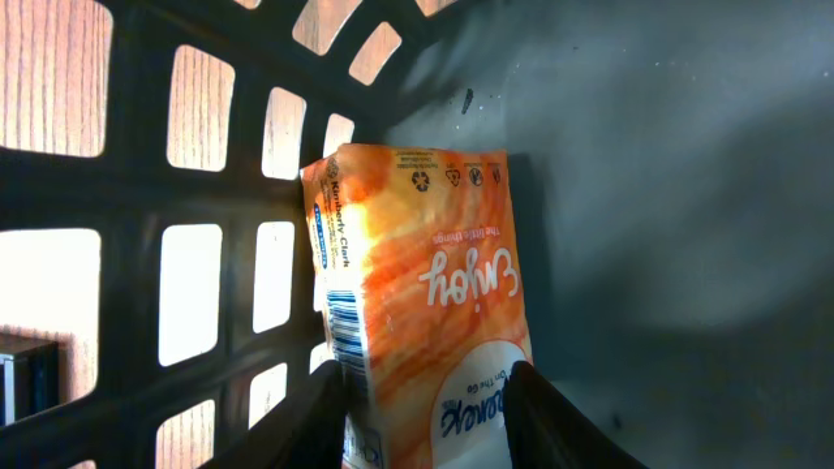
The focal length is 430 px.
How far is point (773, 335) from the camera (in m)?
0.114
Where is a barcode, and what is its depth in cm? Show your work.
Pixel: (345, 330)
Opposite edges: (340, 290), (353, 382)
Size in pixels = √((353 − 340)² + (382 − 290)²) = 93 px
True size ≈ 1.9 cm
Distance = focal length × true size ÷ size in pixels = 430 × 1.9 ÷ 93 = 8.8 cm
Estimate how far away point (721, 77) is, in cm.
11.0
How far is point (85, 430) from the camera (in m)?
0.061
